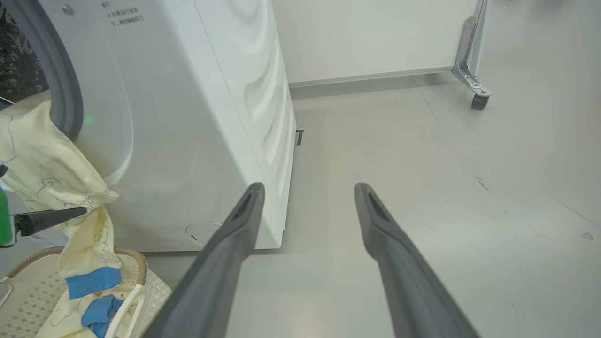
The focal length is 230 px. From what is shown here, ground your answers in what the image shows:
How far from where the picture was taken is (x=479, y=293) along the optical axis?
1.118 ft

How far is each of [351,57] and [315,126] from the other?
0.25 m

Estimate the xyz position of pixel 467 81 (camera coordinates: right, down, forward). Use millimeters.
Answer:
(523, -329, 693)

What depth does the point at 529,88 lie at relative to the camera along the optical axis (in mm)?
711

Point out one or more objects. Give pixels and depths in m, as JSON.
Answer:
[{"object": "washing machine", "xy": [187, 117], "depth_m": 0.218}]

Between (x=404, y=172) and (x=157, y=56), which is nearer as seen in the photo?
(x=157, y=56)

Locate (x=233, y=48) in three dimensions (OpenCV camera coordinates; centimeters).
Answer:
(-7.7, -16.6, 27.1)

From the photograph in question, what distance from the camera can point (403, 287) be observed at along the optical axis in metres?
0.06

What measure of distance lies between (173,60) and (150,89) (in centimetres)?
3.8

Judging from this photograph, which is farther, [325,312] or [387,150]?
[387,150]

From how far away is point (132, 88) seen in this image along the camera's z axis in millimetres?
197

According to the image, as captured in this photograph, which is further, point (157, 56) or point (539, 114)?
point (539, 114)

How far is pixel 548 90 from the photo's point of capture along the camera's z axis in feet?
2.25

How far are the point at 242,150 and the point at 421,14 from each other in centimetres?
71.5

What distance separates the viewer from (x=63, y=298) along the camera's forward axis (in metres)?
0.36

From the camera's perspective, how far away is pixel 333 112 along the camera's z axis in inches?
30.30

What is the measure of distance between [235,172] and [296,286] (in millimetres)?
232

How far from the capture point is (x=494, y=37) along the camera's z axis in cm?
105.0
